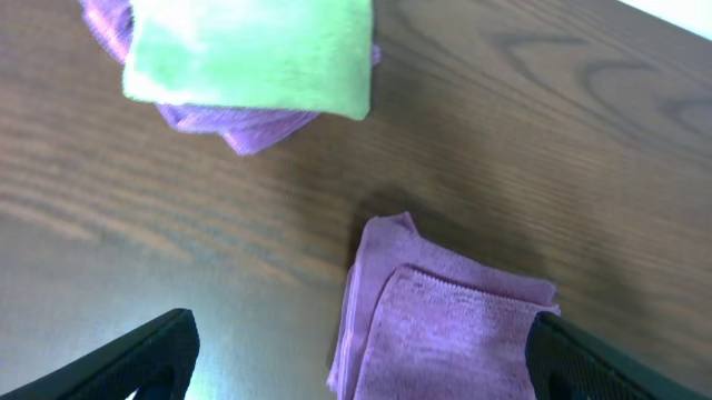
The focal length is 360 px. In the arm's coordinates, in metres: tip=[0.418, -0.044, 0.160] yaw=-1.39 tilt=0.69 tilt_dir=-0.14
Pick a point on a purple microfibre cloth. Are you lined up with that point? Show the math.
Purple microfibre cloth: at (394, 246)
Going straight down, the gripper lands at: (296, 291)
Gap right in the picture ≈ 0.053 m
Gap up in the picture ≈ 0.030 m
Picture right, in the arm's axes = (cos(yaw), sin(yaw)) = (cos(-1.39), sin(-1.39)) = (0.180, -0.984)
Picture up, in the arm's axes = (-sin(yaw), cos(yaw)) = (0.984, 0.180)
Move = gap right × picture right + gap up × picture up = 0.053 × (0.180, -0.984) + 0.030 × (0.984, 0.180) = (0.039, -0.047) m
Target = tip + move = (0.418, -0.044) + (0.039, -0.047) = (0.457, -0.091) m
Distance to move = √(0.039² + (-0.047)²) = 0.061 m
Lined up (within 0.02 m)? 0.061 ≥ 0.02, so no
